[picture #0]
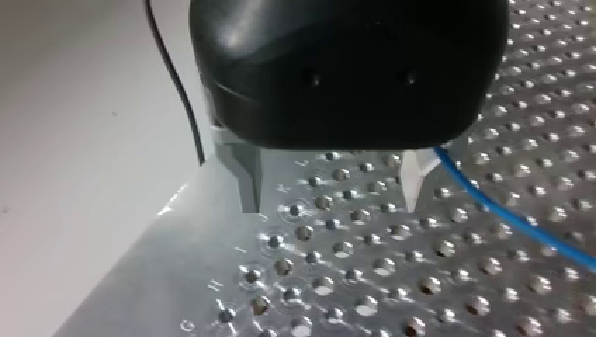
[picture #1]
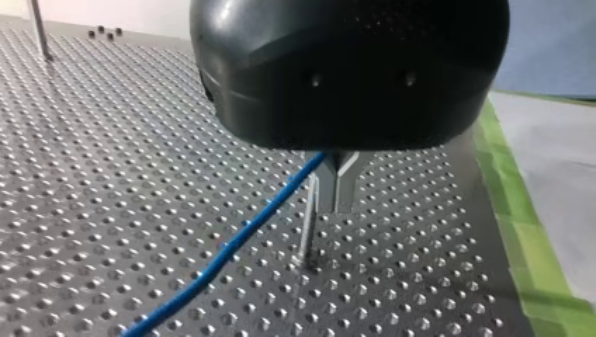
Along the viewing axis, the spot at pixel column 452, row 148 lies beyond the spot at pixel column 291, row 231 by 144mm.
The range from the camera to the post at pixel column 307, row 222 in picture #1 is 285mm.
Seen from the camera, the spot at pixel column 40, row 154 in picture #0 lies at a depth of 1211mm.
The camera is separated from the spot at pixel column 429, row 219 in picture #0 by 203mm.
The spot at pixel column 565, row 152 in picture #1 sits 510mm from the camera.
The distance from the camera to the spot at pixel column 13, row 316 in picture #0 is 902mm.
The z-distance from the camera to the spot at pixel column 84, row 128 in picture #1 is 430mm.
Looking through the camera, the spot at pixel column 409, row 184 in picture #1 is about 406mm away.
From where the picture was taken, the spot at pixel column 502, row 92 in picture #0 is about 259mm away.
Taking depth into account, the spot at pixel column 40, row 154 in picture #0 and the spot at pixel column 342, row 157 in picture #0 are 1244mm apart.
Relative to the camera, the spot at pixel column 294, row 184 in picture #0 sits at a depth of 222mm.
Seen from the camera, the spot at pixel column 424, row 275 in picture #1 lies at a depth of 307mm.
